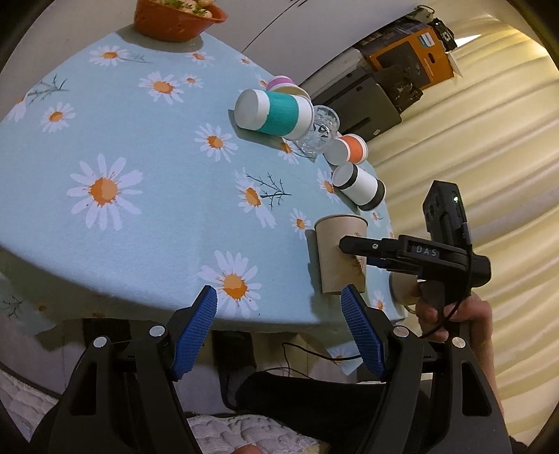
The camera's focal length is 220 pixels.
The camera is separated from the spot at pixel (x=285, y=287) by 21.7 centimetres.
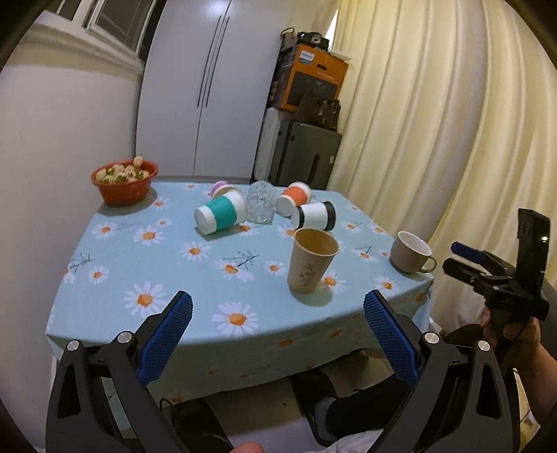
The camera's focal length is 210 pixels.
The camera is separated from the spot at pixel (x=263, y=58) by 126.9 centimetres.
